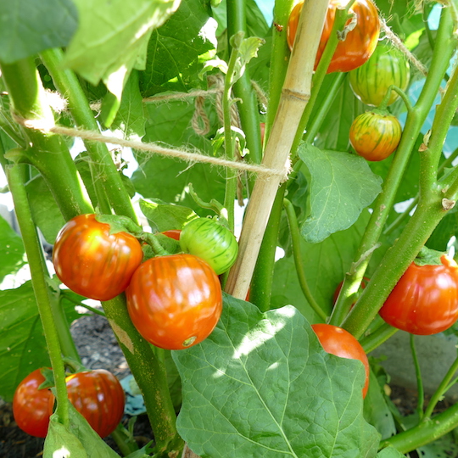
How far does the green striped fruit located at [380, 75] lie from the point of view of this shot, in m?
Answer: The depth is 0.471 m.
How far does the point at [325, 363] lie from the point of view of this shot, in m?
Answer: The depth is 0.390 m.
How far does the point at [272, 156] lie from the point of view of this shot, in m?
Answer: The depth is 0.379 m.
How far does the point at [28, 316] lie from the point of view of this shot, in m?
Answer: The depth is 0.546 m.
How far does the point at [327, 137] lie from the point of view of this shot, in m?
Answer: The depth is 0.606 m.
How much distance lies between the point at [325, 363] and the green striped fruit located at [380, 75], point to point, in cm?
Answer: Best guess: 19.2 cm.
